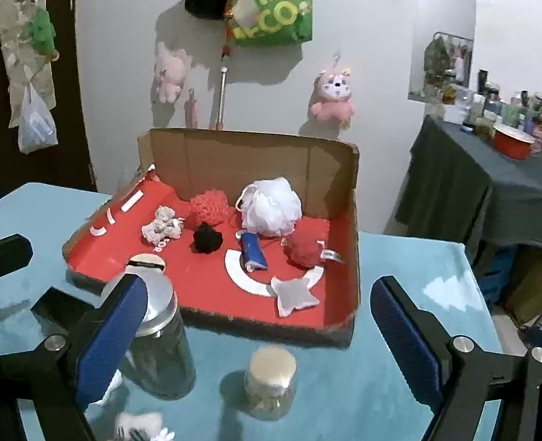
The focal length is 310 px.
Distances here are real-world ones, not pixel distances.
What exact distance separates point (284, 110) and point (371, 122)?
0.397m

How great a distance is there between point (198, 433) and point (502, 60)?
5.254 feet

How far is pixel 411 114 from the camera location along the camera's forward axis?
1200mm

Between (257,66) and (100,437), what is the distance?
4.426 feet

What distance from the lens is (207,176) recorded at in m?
0.519

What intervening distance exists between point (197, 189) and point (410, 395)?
457 mm

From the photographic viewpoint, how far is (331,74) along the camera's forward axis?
1148mm

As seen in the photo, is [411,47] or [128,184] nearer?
[128,184]

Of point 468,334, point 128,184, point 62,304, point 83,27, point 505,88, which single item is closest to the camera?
point 62,304

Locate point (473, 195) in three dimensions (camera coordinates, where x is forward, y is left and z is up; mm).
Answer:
(715, -559, 57)

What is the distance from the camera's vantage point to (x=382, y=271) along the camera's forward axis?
0.416 m

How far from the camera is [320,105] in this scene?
1.189 m

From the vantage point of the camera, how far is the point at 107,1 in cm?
112.4

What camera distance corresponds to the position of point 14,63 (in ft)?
2.859

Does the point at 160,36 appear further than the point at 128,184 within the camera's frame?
Yes

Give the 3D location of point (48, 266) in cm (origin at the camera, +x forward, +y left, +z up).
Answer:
(37.6, 33.7, -7.7)

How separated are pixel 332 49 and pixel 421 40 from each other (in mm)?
398

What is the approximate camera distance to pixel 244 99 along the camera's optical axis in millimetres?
1313

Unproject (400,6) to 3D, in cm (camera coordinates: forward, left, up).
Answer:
(95.8, -55.2, 86.0)

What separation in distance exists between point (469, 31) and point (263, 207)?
4.162 feet

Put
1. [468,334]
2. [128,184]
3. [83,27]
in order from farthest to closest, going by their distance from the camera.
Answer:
[83,27]
[128,184]
[468,334]

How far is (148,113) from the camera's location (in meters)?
1.441
